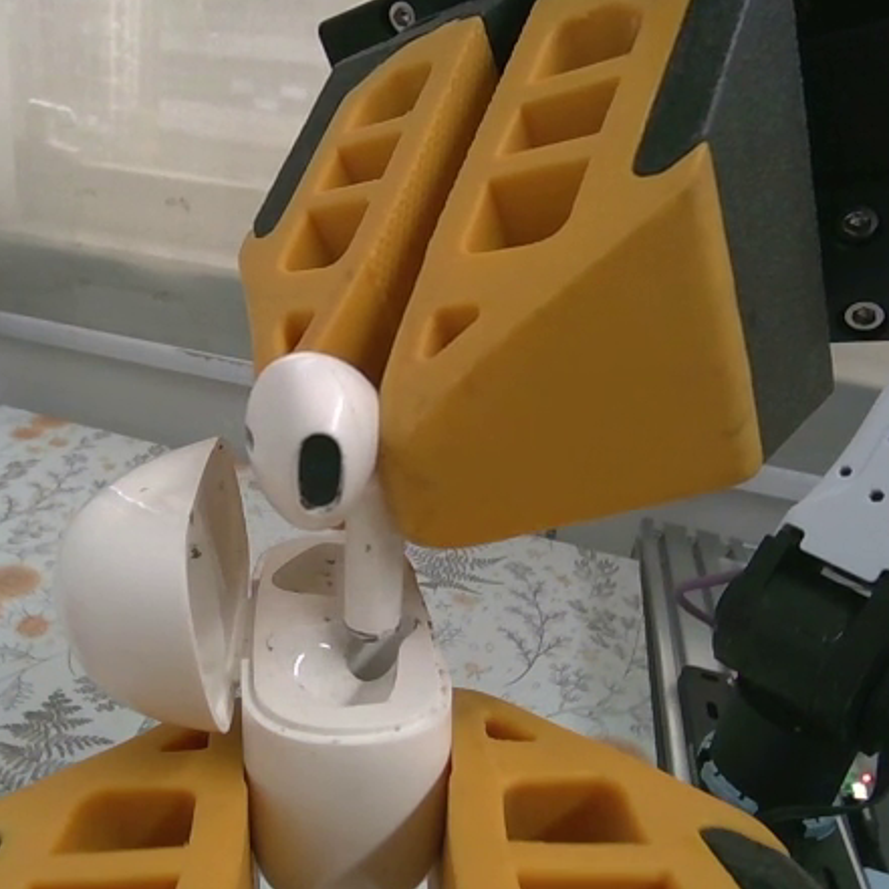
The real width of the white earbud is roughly 11 mm.
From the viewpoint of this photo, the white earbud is 67 mm away.
